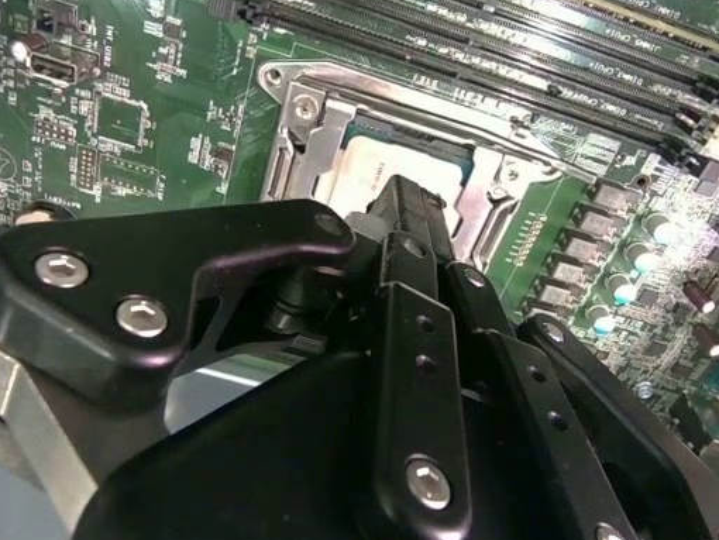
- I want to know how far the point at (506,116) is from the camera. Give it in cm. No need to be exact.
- I'd estimate 17cm.
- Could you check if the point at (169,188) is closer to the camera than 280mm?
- Yep.
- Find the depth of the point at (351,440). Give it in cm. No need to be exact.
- About 7cm from the camera.
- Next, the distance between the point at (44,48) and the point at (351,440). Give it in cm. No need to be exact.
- Roughly 16cm in a straight line.
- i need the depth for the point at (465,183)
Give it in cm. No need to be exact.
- Somewhere near 18cm.
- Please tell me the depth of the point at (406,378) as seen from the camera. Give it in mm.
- Roughly 78mm.
